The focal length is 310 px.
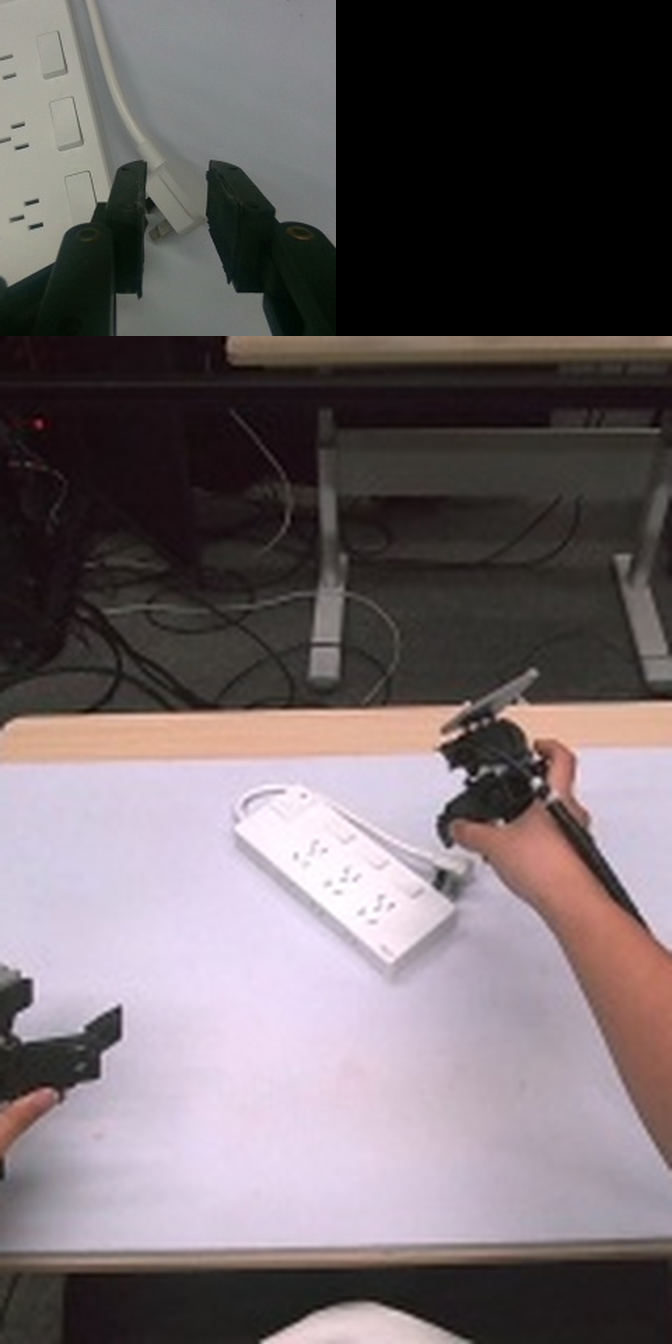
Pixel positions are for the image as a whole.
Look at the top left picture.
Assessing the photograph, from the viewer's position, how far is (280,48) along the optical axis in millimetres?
198

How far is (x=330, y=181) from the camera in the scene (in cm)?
18.0

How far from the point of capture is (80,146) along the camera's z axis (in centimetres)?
16.0

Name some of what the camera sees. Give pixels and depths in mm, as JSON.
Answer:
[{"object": "plug", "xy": [177, 196], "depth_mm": 144}]

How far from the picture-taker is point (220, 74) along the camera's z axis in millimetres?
195

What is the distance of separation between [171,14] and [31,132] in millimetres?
121

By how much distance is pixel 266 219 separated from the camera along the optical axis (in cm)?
7.3

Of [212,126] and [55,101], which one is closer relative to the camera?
[55,101]

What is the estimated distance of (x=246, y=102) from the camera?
19.1 cm

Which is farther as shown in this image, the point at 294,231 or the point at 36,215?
the point at 36,215

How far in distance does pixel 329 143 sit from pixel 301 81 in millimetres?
42

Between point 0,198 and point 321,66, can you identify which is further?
point 321,66

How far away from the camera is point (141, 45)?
0.20m

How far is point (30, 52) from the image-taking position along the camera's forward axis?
17.3 centimetres

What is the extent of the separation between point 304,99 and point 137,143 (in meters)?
0.11

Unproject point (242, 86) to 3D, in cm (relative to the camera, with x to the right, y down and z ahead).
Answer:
(4.6, -5.1, 19.3)

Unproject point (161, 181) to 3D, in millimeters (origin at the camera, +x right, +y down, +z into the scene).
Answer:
(-3, 6, 147)

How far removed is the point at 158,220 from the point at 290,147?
8.9cm
